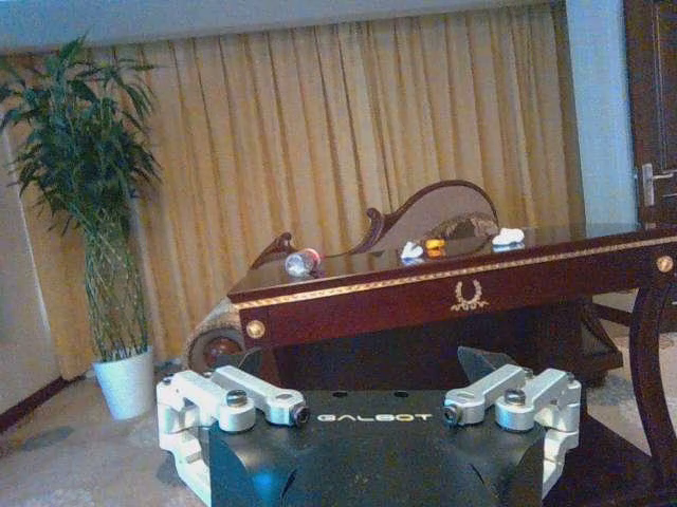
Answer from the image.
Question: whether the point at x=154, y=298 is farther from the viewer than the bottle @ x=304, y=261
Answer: Yes

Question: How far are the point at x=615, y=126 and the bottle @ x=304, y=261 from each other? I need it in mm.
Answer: Approximately 2412 mm.

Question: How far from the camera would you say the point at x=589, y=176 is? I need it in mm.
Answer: The camera is 2833 mm from the point at x=589, y=176.

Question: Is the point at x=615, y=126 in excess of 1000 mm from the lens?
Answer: Yes

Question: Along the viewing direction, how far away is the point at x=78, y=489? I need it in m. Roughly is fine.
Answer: Roughly 1.73 m.

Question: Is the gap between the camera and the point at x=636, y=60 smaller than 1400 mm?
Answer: No

